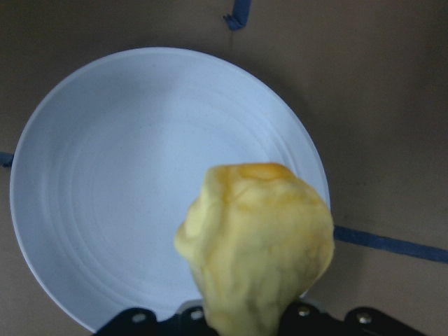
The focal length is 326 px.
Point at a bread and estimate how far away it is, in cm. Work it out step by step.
Position in the image: (258, 244)
Edge pixels: (203, 302), (299, 178)
Size in the image = √((299 - 203)² + (302 - 178)²) = 157 px
Physical size ≈ 6.2 cm
Distance from the camera = focal length × physical size / size in the image = 326 × 6.2 / 157 = 12.9 cm
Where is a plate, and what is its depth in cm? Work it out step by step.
Position in the image: (104, 196)
Edge pixels: (28, 267), (271, 89)
Size in the image = √((271 - 28)² + (267 - 89)²) = 301 px
Physical size ≈ 19.6 cm
Distance from the camera = focal length × physical size / size in the image = 326 × 19.6 / 301 = 21.2 cm
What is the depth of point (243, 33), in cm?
20.6
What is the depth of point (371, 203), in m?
0.224
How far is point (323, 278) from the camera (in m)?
0.236
